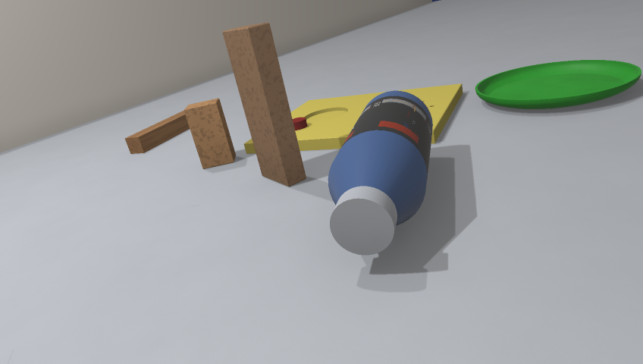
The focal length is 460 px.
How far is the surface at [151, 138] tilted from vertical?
0°
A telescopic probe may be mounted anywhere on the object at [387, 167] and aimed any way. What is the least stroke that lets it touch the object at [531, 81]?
9.8 cm
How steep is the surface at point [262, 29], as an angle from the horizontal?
90°
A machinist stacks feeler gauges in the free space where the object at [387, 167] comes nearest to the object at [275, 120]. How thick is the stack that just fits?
4.4 cm
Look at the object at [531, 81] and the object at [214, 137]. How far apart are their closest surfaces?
23.5 cm
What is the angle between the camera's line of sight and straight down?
68°
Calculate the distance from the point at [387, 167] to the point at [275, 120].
12.6 cm
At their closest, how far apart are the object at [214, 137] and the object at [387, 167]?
13.8 cm
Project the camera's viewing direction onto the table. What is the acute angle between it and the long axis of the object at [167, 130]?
28°
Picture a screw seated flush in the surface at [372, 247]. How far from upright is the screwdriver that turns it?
90°
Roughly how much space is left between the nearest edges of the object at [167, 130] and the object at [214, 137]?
13.1 cm
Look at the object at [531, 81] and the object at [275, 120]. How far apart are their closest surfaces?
18.2 cm
